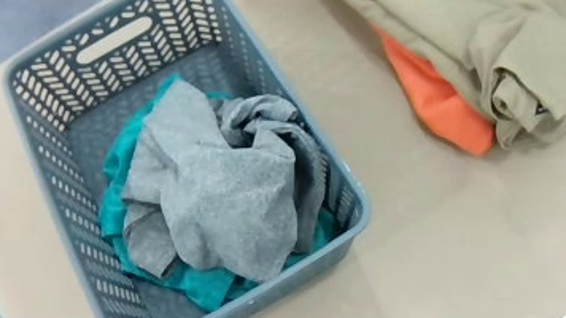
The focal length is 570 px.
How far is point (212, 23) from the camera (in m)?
0.597
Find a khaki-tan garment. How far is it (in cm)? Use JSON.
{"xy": [490, 18], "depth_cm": 50.5}
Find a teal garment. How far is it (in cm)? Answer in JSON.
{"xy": [210, 288], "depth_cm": 50.8}
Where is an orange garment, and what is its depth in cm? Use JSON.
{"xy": [441, 108], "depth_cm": 55.0}
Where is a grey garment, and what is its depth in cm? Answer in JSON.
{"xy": [207, 199], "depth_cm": 43.4}
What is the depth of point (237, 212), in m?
0.430
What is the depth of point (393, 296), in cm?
52.1
